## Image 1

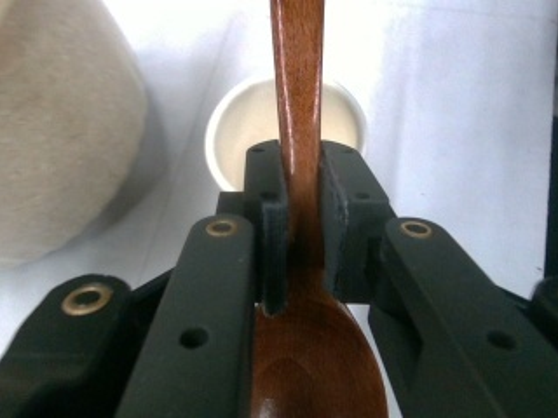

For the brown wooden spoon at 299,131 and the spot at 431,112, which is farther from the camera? The spot at 431,112
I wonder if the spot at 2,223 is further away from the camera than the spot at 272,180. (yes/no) Yes
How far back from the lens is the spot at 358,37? Roughly 0.242 metres
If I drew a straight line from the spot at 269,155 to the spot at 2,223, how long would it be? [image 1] Roughly 0.121 metres
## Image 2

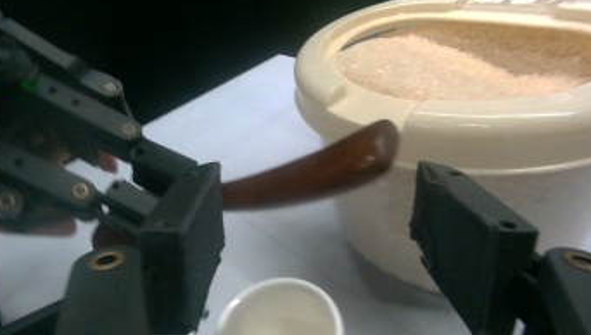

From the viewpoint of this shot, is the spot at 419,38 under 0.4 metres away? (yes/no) Yes
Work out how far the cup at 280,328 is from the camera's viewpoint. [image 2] Roughly 0.220 metres
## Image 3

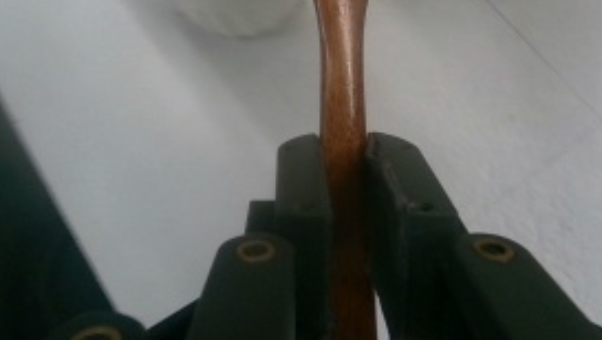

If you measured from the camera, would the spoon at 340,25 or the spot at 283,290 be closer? The spot at 283,290
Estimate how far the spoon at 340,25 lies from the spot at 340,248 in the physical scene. Roughly 0.044 metres
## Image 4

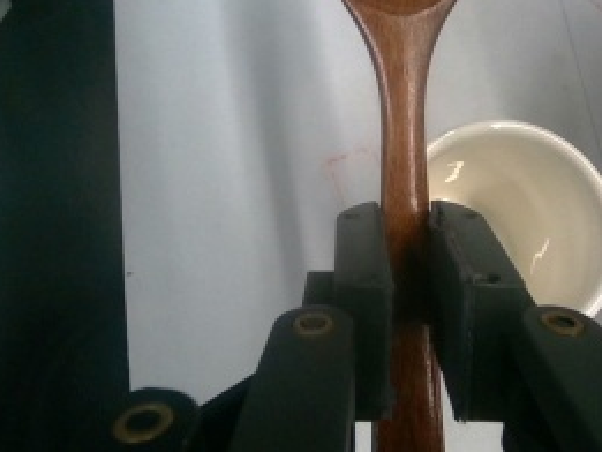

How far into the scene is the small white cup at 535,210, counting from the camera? Roughly 0.156 metres
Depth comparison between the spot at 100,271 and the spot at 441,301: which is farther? The spot at 100,271
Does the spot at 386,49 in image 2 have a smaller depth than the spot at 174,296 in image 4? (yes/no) No
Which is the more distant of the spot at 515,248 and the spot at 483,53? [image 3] The spot at 483,53
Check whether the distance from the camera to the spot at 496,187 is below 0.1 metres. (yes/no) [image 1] No
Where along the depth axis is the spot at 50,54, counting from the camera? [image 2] Roughly 0.150 metres
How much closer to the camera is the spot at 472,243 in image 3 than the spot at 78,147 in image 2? 0.097 metres
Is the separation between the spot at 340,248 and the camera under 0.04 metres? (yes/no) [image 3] No
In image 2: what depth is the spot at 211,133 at Roughly 0.478 metres
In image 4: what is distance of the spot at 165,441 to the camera Roughly 0.057 metres
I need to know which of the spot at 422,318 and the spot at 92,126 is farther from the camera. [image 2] The spot at 422,318
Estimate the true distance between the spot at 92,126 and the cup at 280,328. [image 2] Roughly 0.151 metres
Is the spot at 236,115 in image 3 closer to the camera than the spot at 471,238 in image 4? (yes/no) No
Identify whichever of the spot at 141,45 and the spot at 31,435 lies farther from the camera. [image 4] The spot at 31,435
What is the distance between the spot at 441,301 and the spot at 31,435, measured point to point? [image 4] Roughly 0.267 metres
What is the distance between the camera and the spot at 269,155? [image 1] Roughly 0.111 metres
